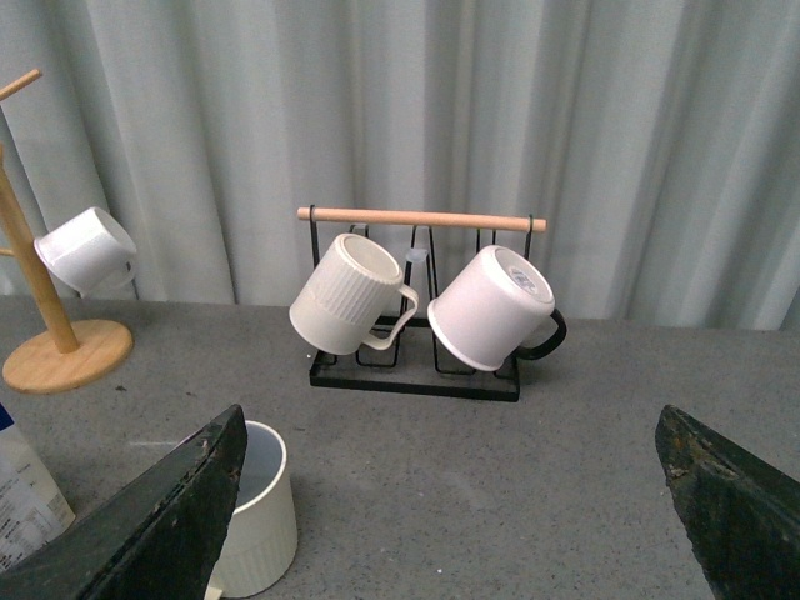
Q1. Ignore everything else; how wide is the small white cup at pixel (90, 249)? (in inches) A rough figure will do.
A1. 3 inches

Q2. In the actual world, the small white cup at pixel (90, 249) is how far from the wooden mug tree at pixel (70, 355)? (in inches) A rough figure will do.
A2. 6 inches

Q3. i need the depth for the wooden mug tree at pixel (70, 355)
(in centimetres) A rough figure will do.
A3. 57 centimetres

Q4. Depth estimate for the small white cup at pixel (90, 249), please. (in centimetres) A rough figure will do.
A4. 51 centimetres

